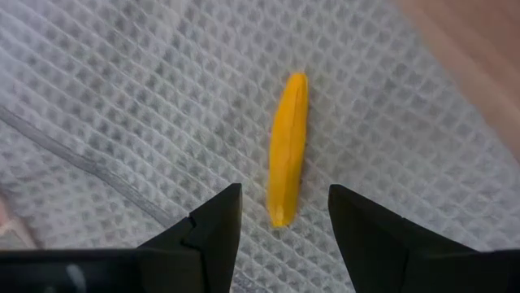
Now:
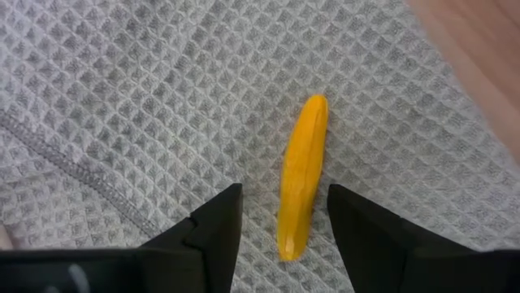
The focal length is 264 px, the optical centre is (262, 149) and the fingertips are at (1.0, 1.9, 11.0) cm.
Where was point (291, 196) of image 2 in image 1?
[278, 169]
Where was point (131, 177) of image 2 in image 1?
[131, 164]
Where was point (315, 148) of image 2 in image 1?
[298, 123]
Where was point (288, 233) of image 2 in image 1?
[278, 203]
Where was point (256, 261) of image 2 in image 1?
[252, 232]
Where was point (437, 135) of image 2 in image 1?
[412, 103]
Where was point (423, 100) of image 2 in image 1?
[398, 70]
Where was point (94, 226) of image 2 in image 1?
[102, 212]
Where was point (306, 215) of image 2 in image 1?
[294, 185]
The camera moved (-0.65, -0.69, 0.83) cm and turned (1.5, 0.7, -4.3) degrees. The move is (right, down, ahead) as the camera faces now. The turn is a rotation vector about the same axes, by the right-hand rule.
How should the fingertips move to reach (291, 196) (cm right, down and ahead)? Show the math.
In image 1: (278, 169)
Lens distortion: small
Without the rotation = (278, 169) rotated by (-1.5, -0.7, 4.3) degrees = (273, 177)
Disparity in y = 177 − 196 = -19 px
Pixels from centre = 177 − 149 = 28 px
Depth = (focal length × move down − pixels from centre × move ahead) ÷ disparity = (264 × (-0.69) − 28 × 0.83) ÷ (-19) = (-182.16 − 23.24) ÷ (-19) = -205.4 ÷ (-19) = 10.8 cm
Right of the camera = (x − centre x) × depth ÷ focal length = (291 − 262) × 10.8 ÷ 264 = 1.2 cm
Down from the camera = (y − centre y) × depth ÷ focal length = (196 − 149) × 10.8 ÷ 264 = 1.9 cm
Offset = (right, down, depth) − fingertips = (1.2, 1.9, 10.8) − (1.0, 1.9, 11.0) = (0.2, 0.0, -0.2) cm
Would the fingertips close on that exact spot? yes
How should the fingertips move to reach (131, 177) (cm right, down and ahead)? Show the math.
In image 1: (131, 164)
Lens distortion: small
Without the rotation = (131, 164) rotated by (-1.5, -0.7, 4.3) degrees = (126, 161)
Disparity in y = 161 − 177 = -16 px
Pixels from centre = 161 − 149 = 12 px
Depth = (focal length × move down − pixels from centre × move ahead) ÷ disparity = (264 × (-0.69) − 12 × 0.83) ÷ (-16) = (-182.16 − 9.96) ÷ (-16) = -192.12 ÷ (-16) = 12.0 cm
Right of the camera = (x − centre x) × depth ÷ focal length = (131 − 262) × 12.0 ÷ 264 = -6.0 cm
Down from the camera = (y − centre y) × depth ÷ focal length = (177 − 149) × 12.0 ÷ 264 = 1.3 cm
Offset = (right, down, depth) − fingertips = (-6.0, 1.3, 12.0) − (1.0, 1.9, 11.0) = (-7.0, -0.6, 1.0) cm
Would the fingertips close on that exact spot? no
